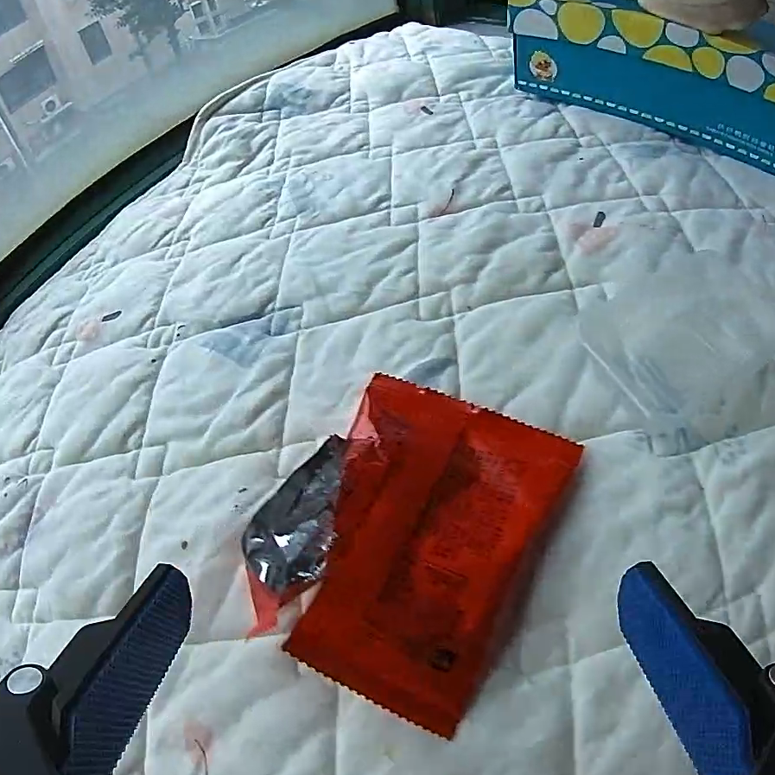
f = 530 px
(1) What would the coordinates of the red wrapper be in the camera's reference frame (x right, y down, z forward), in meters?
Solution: (0.016, 0.045, 0.180)
